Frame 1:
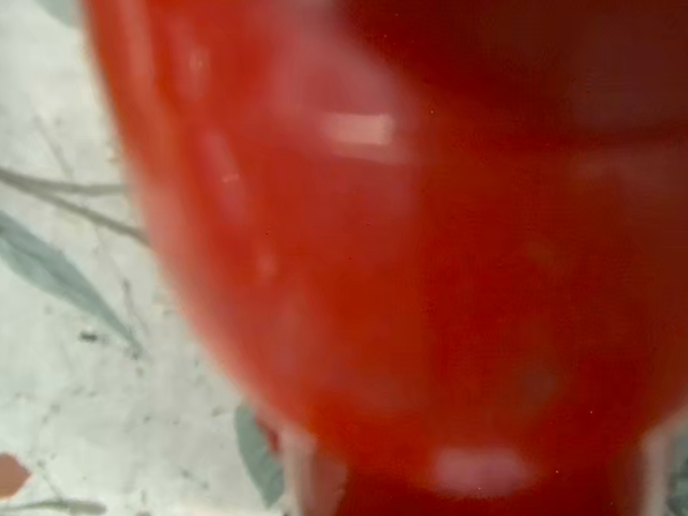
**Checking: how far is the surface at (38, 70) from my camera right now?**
76mm

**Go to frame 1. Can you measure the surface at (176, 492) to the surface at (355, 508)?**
51mm

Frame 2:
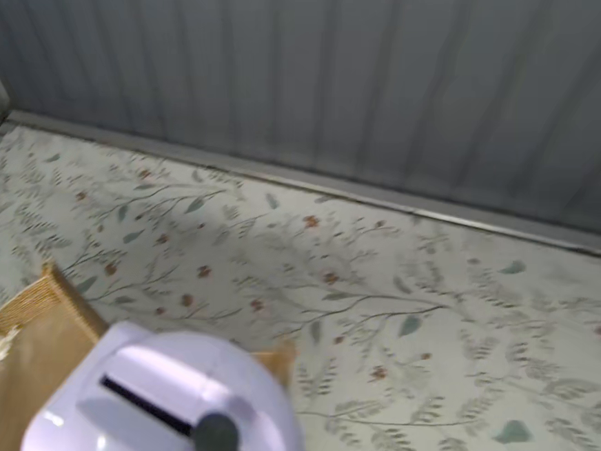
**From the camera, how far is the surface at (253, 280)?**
555mm

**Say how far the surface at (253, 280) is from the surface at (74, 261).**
232mm

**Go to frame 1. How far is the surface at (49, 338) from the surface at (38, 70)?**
36mm

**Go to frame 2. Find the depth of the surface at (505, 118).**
534mm

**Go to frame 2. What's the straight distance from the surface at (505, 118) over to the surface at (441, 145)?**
68mm

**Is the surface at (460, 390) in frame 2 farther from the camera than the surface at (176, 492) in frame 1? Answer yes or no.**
yes

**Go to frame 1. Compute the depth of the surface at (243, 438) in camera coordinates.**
102mm

